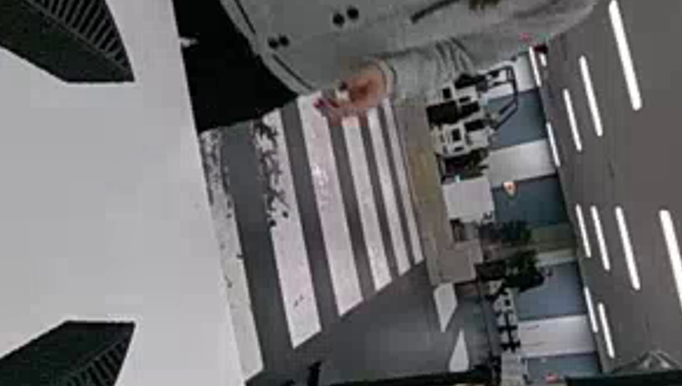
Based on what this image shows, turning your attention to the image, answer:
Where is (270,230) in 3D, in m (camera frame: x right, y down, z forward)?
(-0.359, 0.191, 2.558)

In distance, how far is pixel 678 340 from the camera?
6.266 meters

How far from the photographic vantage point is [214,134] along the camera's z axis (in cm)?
222.8

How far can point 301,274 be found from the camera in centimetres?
278.4

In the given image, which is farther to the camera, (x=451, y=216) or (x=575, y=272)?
(x=575, y=272)

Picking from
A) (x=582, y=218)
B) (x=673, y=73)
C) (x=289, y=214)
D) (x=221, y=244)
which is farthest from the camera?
(x=582, y=218)

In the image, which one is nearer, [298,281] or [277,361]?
[277,361]

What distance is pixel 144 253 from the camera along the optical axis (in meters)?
0.539

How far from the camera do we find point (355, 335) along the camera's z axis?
134.45 inches

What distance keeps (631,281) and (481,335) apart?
3.716 meters

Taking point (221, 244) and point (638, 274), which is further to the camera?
point (638, 274)

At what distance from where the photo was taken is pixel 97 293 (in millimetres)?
466

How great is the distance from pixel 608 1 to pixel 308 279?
5.404 m

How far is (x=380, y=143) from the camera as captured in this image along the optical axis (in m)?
5.436

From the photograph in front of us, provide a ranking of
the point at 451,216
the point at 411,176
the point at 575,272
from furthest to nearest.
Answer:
the point at 575,272 > the point at 451,216 > the point at 411,176

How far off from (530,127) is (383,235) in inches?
447.99

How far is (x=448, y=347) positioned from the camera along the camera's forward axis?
6.859 m

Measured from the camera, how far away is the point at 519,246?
14512mm

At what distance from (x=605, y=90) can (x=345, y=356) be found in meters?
5.898

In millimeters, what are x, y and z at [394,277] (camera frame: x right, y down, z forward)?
(495, 794, 4802)

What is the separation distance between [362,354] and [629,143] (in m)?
4.983

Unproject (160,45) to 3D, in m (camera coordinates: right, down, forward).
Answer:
(-0.235, -0.192, 0.650)

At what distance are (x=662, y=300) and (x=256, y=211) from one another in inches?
247.60
